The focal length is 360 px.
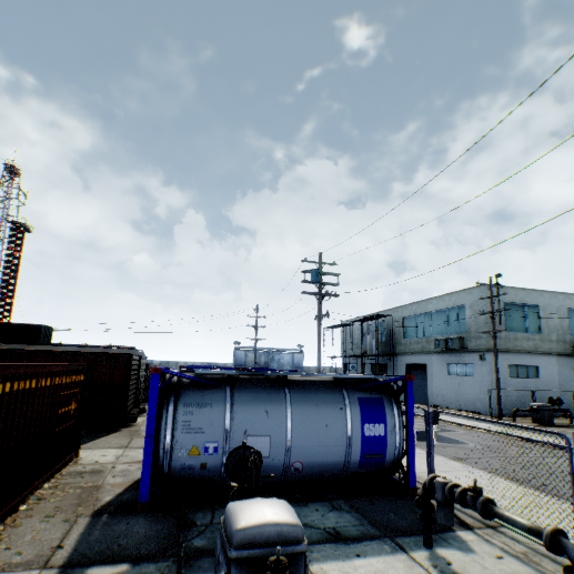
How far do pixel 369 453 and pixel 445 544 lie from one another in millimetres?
2830

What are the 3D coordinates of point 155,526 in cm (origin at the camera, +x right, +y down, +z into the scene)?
(-254, 469, 657)

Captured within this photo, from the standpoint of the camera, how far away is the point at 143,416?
20.0 meters

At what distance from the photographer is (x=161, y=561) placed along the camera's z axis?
5414mm

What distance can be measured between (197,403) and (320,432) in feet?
10.4

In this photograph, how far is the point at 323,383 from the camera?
31.5ft

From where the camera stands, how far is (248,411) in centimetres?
848

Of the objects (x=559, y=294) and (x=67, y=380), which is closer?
(x=67, y=380)

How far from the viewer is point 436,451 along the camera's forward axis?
15071 mm

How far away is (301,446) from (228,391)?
2.28 meters

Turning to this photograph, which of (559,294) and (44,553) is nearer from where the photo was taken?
(44,553)

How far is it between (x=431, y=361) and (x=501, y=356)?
21.8 ft

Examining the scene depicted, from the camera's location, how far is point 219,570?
12.8ft

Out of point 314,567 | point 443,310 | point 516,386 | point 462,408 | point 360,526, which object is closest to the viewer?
point 314,567

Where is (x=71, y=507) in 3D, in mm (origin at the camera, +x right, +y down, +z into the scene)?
(-4618, 4783, 7253)

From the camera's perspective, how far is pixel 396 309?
128 ft

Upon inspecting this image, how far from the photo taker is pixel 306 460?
28.4ft

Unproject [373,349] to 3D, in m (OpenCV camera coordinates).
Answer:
(9.16, 6.87, 37.59)

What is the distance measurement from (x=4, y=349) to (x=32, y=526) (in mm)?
12142

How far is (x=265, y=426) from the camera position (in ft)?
27.8

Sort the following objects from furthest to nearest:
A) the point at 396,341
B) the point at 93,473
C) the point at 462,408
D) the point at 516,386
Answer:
1. the point at 396,341
2. the point at 462,408
3. the point at 516,386
4. the point at 93,473

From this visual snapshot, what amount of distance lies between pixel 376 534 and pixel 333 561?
1436 millimetres

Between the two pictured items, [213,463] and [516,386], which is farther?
[516,386]
